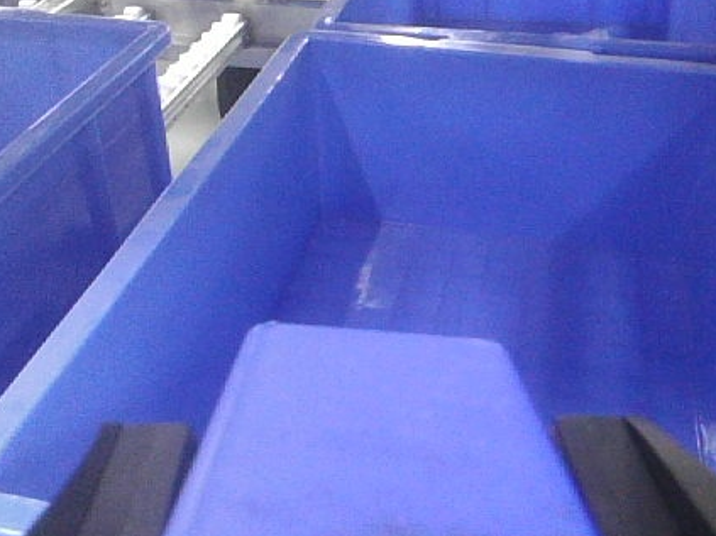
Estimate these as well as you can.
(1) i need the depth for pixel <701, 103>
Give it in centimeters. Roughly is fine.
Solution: around 62 cm
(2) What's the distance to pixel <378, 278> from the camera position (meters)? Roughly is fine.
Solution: around 0.68 m
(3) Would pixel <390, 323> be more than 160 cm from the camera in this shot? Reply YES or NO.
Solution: NO
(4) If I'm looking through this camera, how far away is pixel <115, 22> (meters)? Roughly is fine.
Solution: around 0.71 m
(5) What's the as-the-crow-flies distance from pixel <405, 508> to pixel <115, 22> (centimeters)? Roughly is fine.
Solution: around 70 cm
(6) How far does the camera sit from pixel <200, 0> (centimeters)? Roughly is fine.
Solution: around 121 cm
